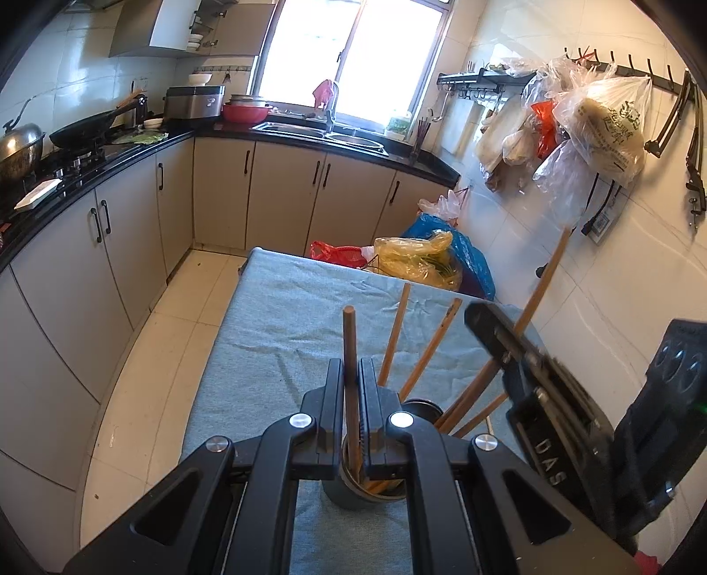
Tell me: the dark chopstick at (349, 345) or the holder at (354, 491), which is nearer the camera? The dark chopstick
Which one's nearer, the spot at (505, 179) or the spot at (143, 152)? The spot at (143, 152)
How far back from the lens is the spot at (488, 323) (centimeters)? 13.6 centimetres
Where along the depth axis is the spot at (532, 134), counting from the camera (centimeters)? 66.6 centimetres
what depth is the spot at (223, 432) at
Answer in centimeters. 25.4 centimetres
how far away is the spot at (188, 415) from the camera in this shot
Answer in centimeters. 84.0 centimetres
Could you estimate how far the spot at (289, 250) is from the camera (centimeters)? 159.8 centimetres
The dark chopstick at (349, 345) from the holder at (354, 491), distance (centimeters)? 14.7 centimetres
